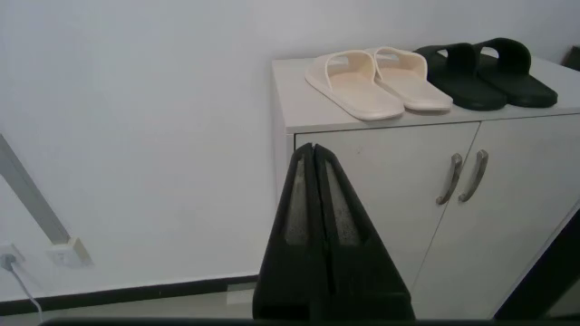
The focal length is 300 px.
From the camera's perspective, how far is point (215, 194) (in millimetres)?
696

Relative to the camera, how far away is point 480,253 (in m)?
0.533

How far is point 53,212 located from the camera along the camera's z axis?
2.189 feet

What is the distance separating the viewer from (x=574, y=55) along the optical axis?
609 millimetres

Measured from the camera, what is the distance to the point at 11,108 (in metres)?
0.537

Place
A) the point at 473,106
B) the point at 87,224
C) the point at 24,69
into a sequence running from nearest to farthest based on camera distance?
the point at 473,106, the point at 24,69, the point at 87,224

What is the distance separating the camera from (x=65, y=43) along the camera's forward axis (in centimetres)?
49.3

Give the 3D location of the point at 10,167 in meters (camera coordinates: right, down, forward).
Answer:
(-0.570, 0.005, 0.593)

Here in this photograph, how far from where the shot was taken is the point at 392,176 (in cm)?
38.6

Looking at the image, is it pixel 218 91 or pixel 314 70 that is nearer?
pixel 314 70

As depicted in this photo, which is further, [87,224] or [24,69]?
[87,224]

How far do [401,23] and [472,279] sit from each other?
527 mm

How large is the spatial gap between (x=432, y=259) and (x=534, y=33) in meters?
0.513

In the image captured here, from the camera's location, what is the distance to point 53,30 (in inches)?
18.92

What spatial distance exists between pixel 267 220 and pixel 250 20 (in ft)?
1.554

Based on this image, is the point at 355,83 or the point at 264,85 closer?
the point at 355,83

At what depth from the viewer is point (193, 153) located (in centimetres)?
63.2

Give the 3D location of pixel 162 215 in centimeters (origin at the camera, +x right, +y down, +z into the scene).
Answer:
(-30.9, 12.4, 71.4)

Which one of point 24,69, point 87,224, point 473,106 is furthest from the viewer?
point 87,224

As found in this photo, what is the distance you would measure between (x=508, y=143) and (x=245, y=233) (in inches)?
23.99

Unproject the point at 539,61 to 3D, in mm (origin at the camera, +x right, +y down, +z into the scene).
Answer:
(460, -191, 536)

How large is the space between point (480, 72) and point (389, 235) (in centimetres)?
27.8

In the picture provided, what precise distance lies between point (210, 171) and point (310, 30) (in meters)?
0.361
